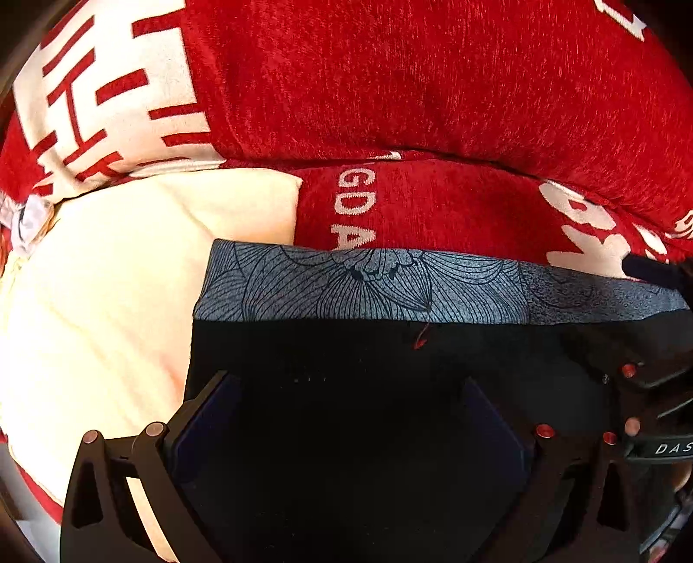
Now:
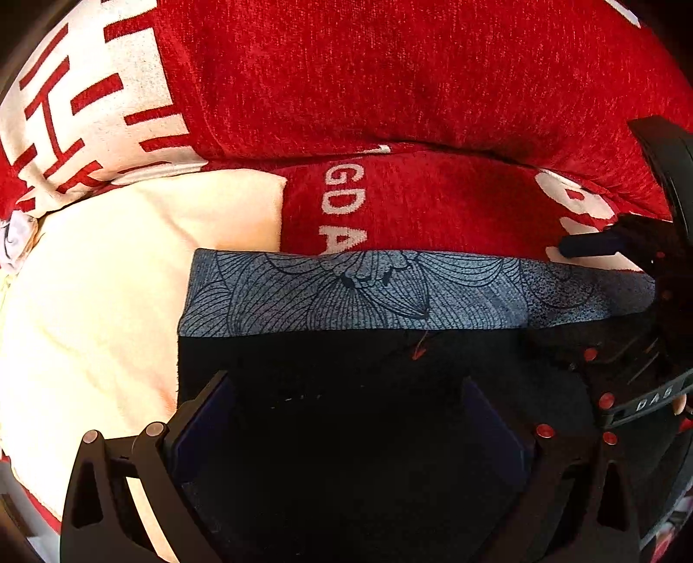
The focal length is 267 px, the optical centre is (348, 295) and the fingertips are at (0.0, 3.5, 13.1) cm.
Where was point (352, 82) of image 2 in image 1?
[367, 91]
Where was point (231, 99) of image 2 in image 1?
[252, 101]
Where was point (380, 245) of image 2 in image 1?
[388, 244]
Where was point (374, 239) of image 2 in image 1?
[382, 239]
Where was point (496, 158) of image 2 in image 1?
[501, 168]
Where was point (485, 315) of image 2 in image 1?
[485, 310]
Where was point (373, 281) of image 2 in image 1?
[380, 275]
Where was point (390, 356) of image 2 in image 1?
[395, 347]
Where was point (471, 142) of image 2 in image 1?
[477, 152]
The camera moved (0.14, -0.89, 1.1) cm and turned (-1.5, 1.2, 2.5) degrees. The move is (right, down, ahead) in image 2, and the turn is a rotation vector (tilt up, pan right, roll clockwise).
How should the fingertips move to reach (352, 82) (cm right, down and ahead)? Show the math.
In image 1: (367, 91)
Lens distortion: too large to triangulate
Depth by eye ≈ 13.9 cm
Right of the camera ≈ 0.2 cm
Down from the camera ≈ -14.5 cm
From the fingertips = (right, down, depth) - fingertips = (0.2, -14.5, 13.9) - (0.0, 3.5, 13.1) = (0.2, -18.0, 0.8) cm
Would closing now pinch that exact spot? no
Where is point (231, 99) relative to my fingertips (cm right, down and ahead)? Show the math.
In image 1: (252, 101)
Lens distortion: too large to triangulate
Depth by eye ≈ 15.0 cm
Right of the camera ≈ -9.1 cm
Down from the camera ≈ -15.2 cm
From the fingertips = (right, down, depth) - fingertips = (-9.1, -15.2, 15.0) - (0.0, 3.5, 13.1) = (-9.1, -18.7, 1.9) cm
Would closing now pinch that exact spot? no
